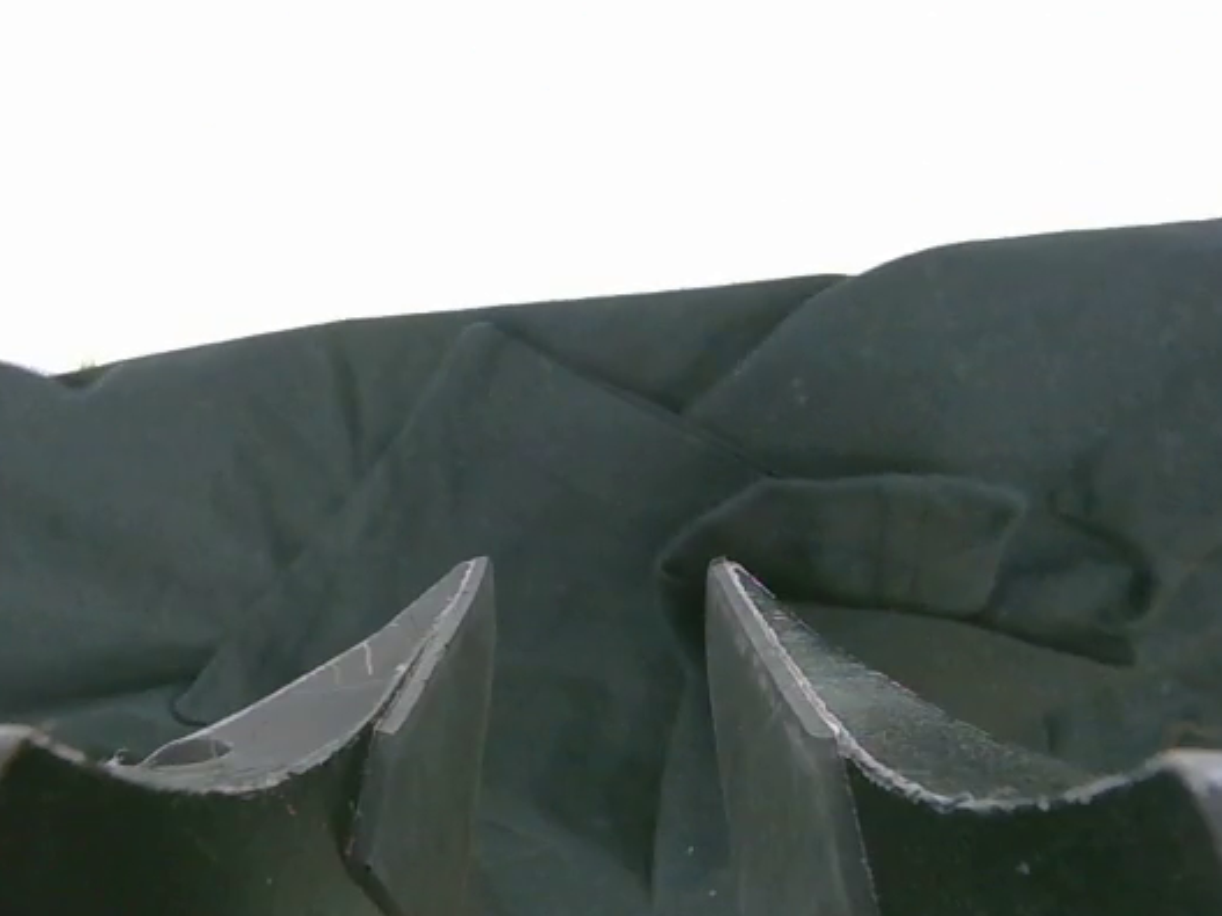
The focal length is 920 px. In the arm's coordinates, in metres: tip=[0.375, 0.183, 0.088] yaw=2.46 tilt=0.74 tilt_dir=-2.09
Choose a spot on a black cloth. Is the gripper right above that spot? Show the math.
Black cloth: pixel (1021, 467)
Where the gripper would land: (635, 520)
Gap right in the picture ≈ 0.078 m
Gap up in the picture ≈ 0.015 m
Picture right, in the arm's axes = (cos(yaw), sin(yaw)) = (cos(2.46), sin(2.46)) = (-0.777, 0.630)
Picture up, in the arm's axes = (-sin(yaw), cos(yaw)) = (-0.630, -0.777)
Move = gap right × picture right + gap up × picture up = 0.078 × (-0.777, 0.630) + 0.015 × (-0.630, -0.777) = (-0.070, 0.037) m
New position = tip + move = (0.375, 0.183) + (-0.070, 0.037) = (0.305, 0.220) m
Distance to move = √((-0.070)² + 0.037²) = 0.079 m
Lined up (within 0.02 m)? 0.079 ≥ 0.02, so no
